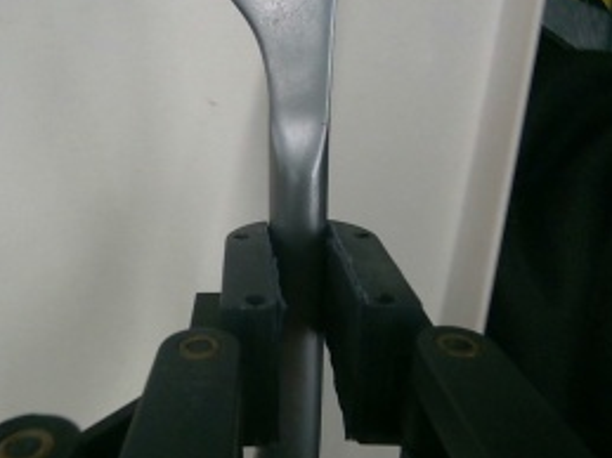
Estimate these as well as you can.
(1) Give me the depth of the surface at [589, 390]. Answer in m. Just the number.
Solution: 0.204
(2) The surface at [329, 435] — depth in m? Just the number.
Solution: 0.161
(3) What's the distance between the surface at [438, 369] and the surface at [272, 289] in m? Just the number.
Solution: 0.026
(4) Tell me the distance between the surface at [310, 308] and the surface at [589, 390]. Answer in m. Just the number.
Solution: 0.156
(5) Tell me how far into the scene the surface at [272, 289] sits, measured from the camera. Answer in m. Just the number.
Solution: 0.078
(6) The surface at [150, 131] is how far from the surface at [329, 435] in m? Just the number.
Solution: 0.109
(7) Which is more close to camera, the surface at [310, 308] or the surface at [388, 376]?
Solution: surface at [388, 376]
